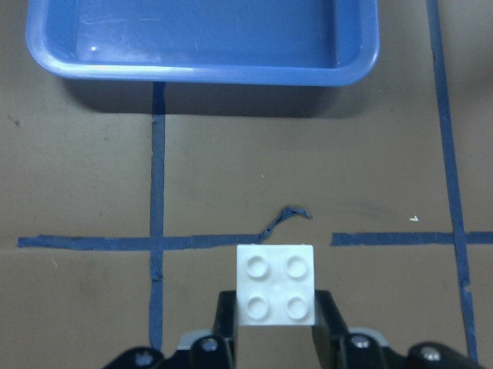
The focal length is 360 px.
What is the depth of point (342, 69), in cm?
26.6
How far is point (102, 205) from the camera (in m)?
0.272
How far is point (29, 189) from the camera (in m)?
0.271
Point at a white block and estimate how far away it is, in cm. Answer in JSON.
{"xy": [274, 273], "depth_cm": 14.7}
